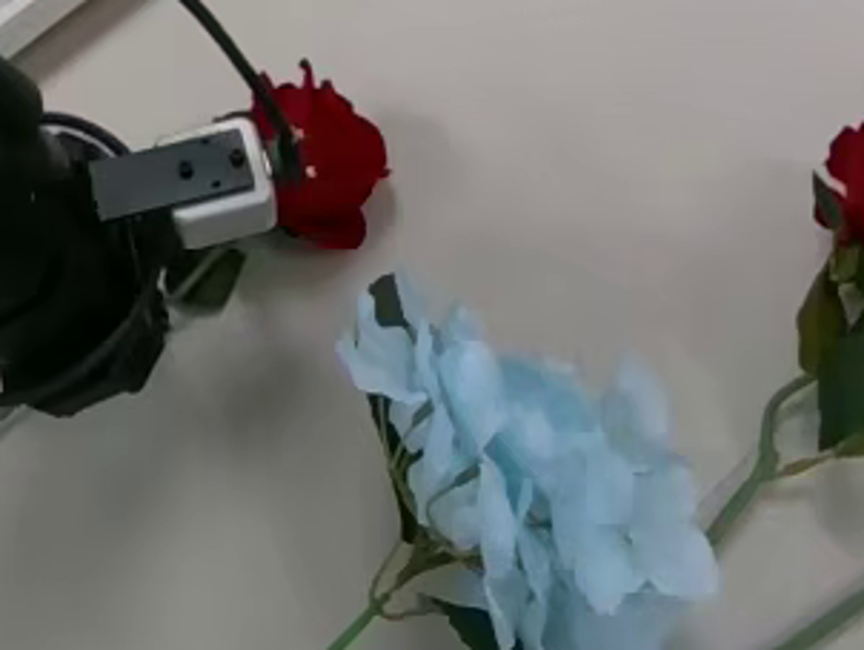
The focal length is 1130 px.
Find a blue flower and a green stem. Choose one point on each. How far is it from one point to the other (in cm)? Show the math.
Blue flower: pixel (562, 519), depth ≈ 31.8 cm
Green stem: pixel (339, 645), depth ≈ 42.6 cm
Offset in the image plane ≈ 10.0 cm
Depth offset = 42.6 - 31.8 = 10.8 cm
Total distance = √(offset in the image plane² + depth offset²) = √(10.0² + 10.8²) = 14.7 cm
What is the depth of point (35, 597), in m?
0.48
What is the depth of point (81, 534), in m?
0.49
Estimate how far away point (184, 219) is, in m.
0.41
